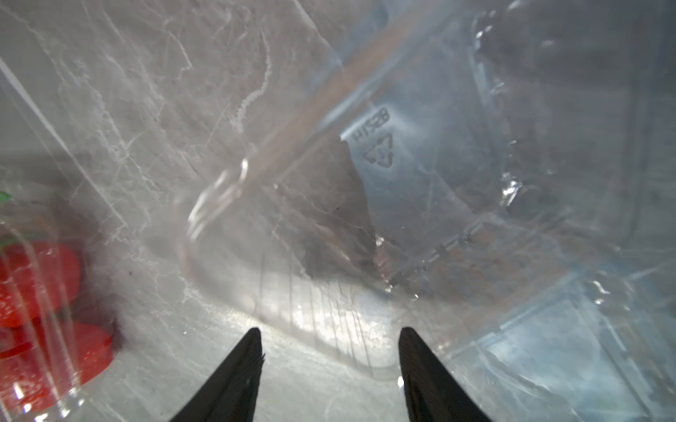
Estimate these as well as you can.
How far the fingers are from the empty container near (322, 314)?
28mm
